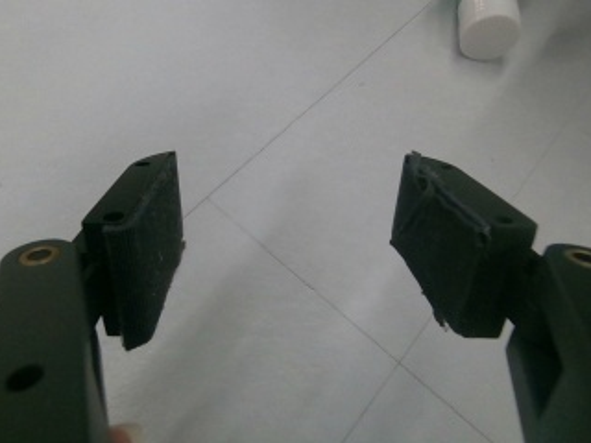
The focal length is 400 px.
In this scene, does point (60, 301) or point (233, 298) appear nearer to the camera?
point (60, 301)

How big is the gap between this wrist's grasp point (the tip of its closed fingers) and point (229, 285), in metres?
0.05

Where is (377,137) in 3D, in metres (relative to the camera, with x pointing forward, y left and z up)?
(0.181, -0.036, 0.037)

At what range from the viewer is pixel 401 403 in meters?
0.13

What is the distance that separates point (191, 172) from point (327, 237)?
0.06 meters

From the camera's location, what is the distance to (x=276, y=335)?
137 mm

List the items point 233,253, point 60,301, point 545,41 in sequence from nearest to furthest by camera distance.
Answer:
1. point 60,301
2. point 233,253
3. point 545,41

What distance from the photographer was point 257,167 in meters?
0.17

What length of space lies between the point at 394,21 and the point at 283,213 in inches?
5.19

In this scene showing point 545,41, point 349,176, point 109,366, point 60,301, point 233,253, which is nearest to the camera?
point 60,301

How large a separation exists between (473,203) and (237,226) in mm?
91

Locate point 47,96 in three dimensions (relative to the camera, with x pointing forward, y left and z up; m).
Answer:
(0.172, 0.113, 0.057)

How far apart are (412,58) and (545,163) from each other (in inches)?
3.12

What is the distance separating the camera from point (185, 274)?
0.14m

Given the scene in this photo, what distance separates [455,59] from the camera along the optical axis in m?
0.21

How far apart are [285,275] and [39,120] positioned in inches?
4.99

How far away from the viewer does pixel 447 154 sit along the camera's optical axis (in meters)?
0.18

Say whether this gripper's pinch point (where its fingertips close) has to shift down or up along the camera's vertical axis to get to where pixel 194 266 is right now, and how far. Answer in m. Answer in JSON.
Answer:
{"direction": "down", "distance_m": 0.021}

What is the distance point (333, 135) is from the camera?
179mm

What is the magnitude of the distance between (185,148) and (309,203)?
0.06m

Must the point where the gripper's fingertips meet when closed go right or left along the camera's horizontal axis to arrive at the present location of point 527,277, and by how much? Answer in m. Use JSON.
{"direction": "right", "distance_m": 0.048}

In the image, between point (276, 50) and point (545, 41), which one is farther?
point (545, 41)

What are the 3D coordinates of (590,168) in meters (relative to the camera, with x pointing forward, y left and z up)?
(0.186, -0.128, 0.023)

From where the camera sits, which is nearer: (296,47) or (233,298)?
(233,298)

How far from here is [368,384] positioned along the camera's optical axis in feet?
0.44

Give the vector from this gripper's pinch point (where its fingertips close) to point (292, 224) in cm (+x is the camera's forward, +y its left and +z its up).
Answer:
(4.9, -0.3, -0.6)

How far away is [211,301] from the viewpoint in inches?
5.50
